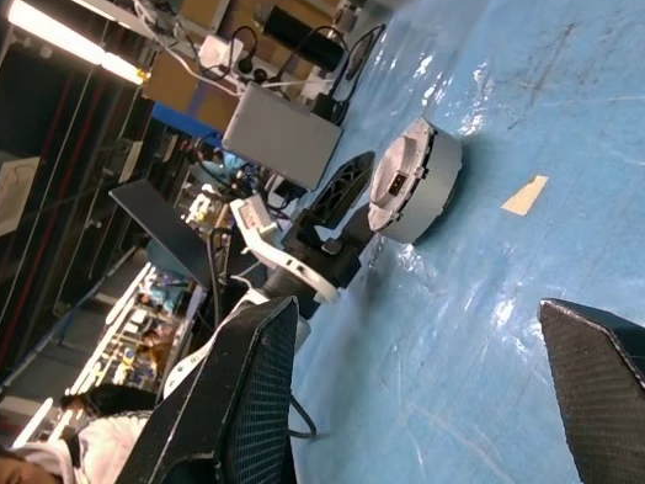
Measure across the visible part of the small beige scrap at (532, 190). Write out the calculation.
True size ≈ 2.6 cm
Edges: (512, 211), (547, 176)
Size in pixels = √((547 - 512)² + (211 - 176)²) = 49 px
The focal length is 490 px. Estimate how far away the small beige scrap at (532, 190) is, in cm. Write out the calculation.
Distance = focal length × true size / size in pixels = 490 × 2.6 / 49 = 26.0 cm
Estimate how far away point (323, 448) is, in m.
0.364
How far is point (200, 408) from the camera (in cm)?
6.6
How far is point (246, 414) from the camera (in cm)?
6.8
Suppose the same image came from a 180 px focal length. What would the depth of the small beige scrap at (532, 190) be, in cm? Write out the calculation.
Distance = focal length × true size / size in pixels = 180 × 2.6 / 49 = 9.6 cm
